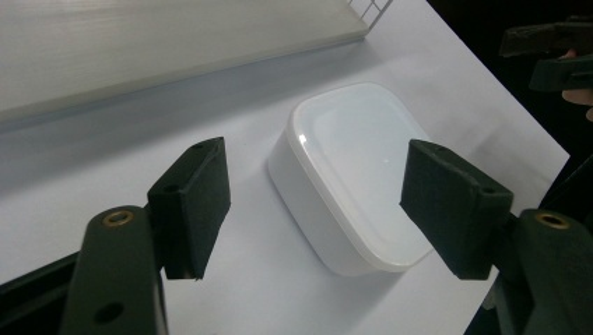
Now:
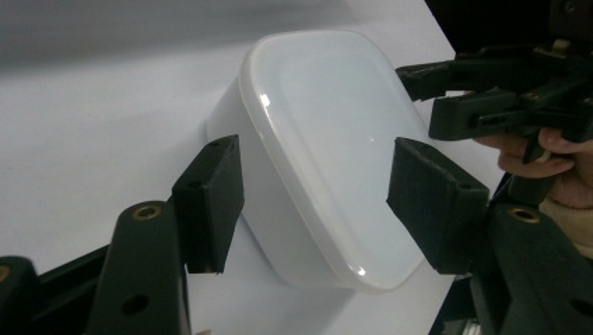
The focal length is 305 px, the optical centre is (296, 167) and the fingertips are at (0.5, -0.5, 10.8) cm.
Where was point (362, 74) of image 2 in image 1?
[379, 113]
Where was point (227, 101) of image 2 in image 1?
[280, 143]
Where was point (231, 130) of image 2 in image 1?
[284, 164]
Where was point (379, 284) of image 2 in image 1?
[400, 262]
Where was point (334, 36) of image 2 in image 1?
[358, 88]
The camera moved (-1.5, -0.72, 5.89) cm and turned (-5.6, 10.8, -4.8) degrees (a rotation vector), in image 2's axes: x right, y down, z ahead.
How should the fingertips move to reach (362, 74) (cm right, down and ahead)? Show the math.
In image 1: (379, 113)
Lens distortion: small
Corrected for the turn = (379, 113) rotated by (5.6, -10.8, 4.8) degrees = (326, 89)
Disparity in x = 326 - 362 = -36 px
Pixels from centre = 326 - 296 = 30 px
Depth = (focal length · move right - pixels from centre · move ahead) / disparity = (305 · (-1.5) - 30 · 5.89) / (-36) = (-457.5 - 176.7) / (-36) = -634.2 / (-36) = 17.6 cm
Right of the camera = (x - centre x) · depth / focal length = (362 - 296) · 17.6 / 305 = 3.8 cm
Down from the camera = (y - centre y) · depth / focal length = (74 - 167) · 17.6 / 305 = -5.4 cm
From the fingertips = (right, down, depth) - fingertips = (3.8, -5.4, 17.6) - (0.5, -0.5, 10.8) = (3.3, -4.9, 6.8) cm
Between the fingers? no
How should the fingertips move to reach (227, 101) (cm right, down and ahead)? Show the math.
In image 1: (280, 143)
Lens distortion: small
Corrected for the turn = (280, 143) rotated by (5.6, -10.8, 4.8) degrees = (224, 108)
Disparity in y = 108 - 101 = 7 px, too small to triangulate
Depth ≈ 13.8 cm
Right of the camera = (x - centre x) · depth / focal length = (227 - 296) · 13.8 / 305 = -3.1 cm
Down from the camera = (y - centre y) · depth / focal length = (101 - 167) · 13.8 / 305 = -3.0 cm
From the fingertips = (right, down, depth) - fingertips = (-3.1, -3.0, 13.8) - (0.5, -0.5, 10.8) = (-3.6, -2.5, 3.0) cm
Between the fingers? no
